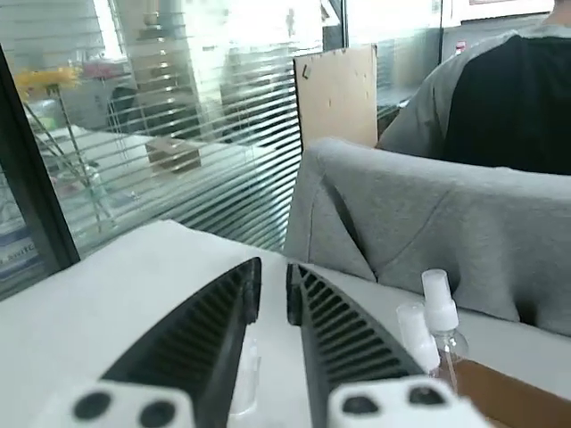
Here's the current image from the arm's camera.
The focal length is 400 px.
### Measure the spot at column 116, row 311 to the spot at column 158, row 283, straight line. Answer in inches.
Approx. 2.9 in

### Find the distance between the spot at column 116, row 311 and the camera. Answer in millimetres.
Approx. 579 mm

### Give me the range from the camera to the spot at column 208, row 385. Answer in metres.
Approx. 0.083 m

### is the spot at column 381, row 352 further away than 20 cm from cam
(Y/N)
N

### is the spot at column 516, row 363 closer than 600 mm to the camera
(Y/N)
Y

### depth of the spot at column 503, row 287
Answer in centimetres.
Approx. 42.4 cm

